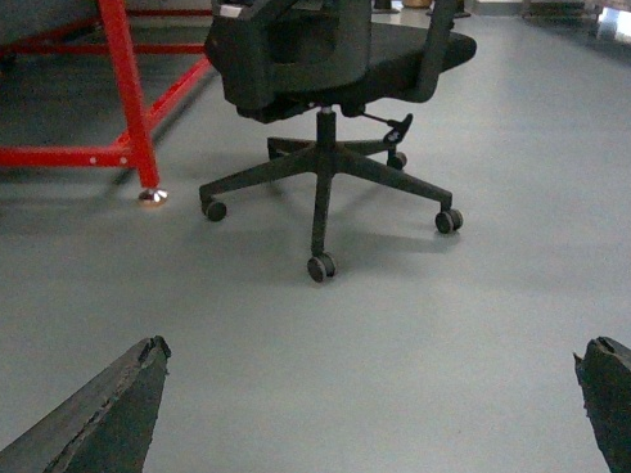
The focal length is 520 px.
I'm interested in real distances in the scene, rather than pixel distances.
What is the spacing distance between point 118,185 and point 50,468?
5.059 feet

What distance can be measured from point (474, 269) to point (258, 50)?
0.643 metres

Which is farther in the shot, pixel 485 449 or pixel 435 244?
pixel 435 244

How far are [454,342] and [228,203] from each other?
28.93 inches

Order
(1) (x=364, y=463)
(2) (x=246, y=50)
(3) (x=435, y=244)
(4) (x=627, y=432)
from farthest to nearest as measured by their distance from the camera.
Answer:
(3) (x=435, y=244), (2) (x=246, y=50), (1) (x=364, y=463), (4) (x=627, y=432)

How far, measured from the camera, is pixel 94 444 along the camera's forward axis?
0.079 meters

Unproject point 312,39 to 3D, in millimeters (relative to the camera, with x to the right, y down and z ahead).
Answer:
(-5, -382, 990)

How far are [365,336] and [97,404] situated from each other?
2.928 ft

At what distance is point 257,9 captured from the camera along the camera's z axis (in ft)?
3.004

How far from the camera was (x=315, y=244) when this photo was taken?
1.086 m

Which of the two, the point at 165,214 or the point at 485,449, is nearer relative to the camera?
the point at 485,449

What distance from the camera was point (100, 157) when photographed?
1.350m

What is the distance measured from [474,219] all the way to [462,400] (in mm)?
609

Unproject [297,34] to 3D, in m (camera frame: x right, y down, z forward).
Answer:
(-0.036, -0.400, 1.011)

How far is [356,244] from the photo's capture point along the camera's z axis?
1.217 meters

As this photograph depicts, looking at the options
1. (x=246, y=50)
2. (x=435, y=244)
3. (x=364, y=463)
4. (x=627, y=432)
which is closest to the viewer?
(x=627, y=432)

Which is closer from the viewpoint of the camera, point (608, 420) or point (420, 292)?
point (608, 420)

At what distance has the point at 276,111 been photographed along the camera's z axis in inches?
43.01

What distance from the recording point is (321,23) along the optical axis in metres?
0.974

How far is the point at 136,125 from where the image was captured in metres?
1.292

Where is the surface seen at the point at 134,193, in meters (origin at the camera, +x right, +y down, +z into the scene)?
(-0.513, -0.123, 1.460)

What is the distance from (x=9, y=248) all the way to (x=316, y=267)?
73.8 centimetres

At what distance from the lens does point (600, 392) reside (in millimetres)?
91
